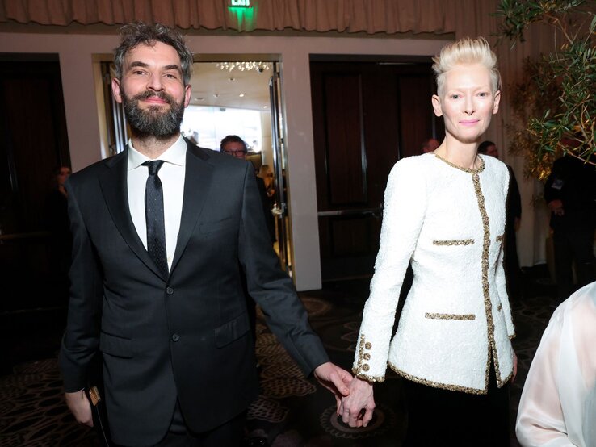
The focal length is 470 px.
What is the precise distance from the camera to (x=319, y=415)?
2.82 metres

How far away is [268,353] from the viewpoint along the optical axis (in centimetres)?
391

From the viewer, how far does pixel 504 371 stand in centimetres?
143

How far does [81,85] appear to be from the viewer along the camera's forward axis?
5.02 meters

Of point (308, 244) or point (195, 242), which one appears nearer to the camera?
point (195, 242)

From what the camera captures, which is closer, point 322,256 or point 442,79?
point 442,79

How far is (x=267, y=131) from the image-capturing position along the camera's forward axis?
15172mm

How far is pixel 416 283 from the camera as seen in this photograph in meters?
1.43

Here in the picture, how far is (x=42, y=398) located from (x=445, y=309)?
3.06 m

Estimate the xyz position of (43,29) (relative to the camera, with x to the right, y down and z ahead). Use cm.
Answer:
(-266, -203, 487)

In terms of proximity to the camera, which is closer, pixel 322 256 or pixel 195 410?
pixel 195 410

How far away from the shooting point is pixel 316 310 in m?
5.01

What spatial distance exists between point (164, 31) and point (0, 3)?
14.2ft

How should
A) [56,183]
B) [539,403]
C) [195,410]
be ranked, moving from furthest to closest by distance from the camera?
[56,183], [195,410], [539,403]

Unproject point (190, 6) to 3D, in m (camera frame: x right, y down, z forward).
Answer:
(-1.15, -2.32, 4.96)

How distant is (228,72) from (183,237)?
8.56 m

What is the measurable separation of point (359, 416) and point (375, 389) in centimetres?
187

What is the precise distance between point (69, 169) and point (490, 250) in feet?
15.6

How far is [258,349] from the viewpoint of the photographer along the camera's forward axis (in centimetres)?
403

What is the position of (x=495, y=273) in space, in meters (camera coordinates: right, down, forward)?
(0.65, 0.17, 1.54)

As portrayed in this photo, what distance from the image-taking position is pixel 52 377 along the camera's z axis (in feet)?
11.9

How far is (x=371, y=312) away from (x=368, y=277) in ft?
16.3

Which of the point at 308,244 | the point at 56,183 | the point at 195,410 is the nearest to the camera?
the point at 195,410
